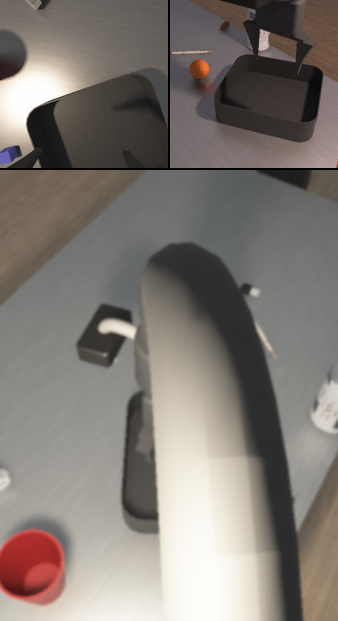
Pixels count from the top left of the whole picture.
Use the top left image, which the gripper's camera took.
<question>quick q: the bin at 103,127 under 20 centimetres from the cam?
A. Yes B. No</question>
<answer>B</answer>
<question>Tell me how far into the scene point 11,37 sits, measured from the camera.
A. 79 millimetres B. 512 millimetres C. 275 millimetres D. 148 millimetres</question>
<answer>C</answer>
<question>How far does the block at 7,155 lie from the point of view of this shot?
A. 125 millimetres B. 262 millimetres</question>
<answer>B</answer>
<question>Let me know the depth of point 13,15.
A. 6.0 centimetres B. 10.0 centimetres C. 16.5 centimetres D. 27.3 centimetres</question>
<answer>D</answer>
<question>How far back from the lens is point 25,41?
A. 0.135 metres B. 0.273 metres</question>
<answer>B</answer>
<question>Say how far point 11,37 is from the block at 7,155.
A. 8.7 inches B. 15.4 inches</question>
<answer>A</answer>
